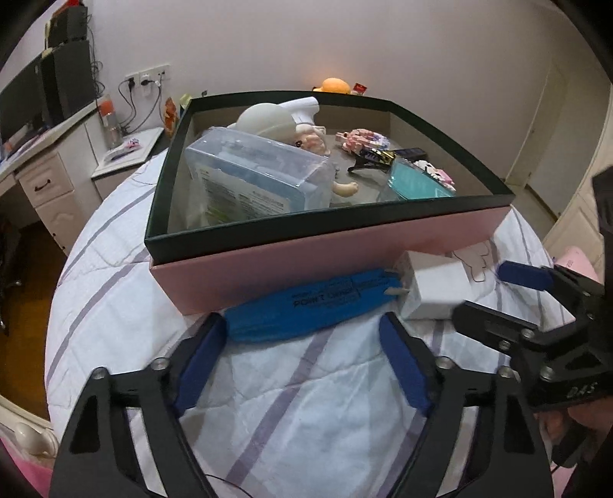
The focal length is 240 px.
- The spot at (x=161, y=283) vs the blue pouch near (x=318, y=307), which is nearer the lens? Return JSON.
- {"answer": "spot at (x=161, y=283)"}
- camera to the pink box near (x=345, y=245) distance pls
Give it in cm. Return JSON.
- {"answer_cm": 10.9}
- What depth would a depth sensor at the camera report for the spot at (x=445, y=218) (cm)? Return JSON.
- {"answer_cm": 12.3}
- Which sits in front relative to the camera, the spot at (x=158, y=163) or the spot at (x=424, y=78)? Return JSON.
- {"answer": "spot at (x=158, y=163)"}
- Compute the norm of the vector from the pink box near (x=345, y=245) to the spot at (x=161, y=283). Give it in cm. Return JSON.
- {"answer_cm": 8.6}
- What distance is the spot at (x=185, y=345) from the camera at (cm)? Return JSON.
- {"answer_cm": 8.1}
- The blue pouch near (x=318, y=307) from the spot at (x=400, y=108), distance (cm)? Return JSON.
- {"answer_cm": 30.1}
